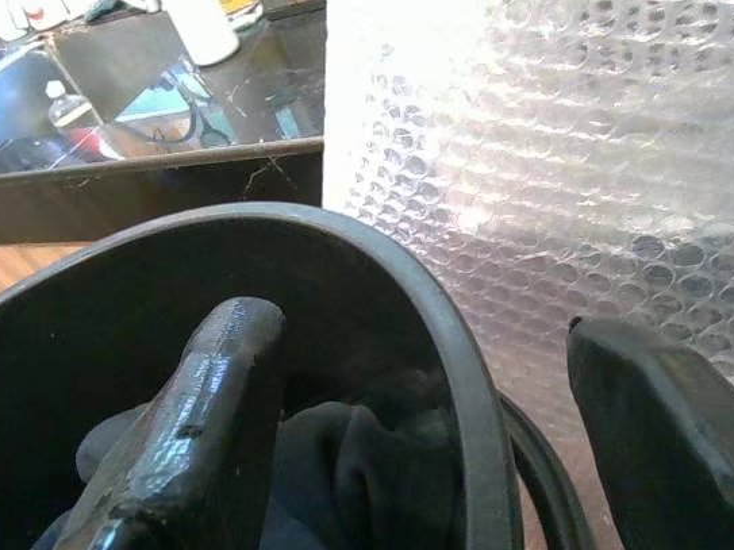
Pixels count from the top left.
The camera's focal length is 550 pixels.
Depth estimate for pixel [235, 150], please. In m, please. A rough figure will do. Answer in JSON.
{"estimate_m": 0.45}
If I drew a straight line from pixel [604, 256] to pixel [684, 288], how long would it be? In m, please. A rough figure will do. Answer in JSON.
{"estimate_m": 0.02}
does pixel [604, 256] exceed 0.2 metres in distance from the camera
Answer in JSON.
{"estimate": false}
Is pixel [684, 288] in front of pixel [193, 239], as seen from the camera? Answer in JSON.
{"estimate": true}
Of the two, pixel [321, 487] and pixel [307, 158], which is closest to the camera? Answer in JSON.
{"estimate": "pixel [321, 487]"}
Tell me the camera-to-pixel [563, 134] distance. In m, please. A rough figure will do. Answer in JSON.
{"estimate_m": 0.14}
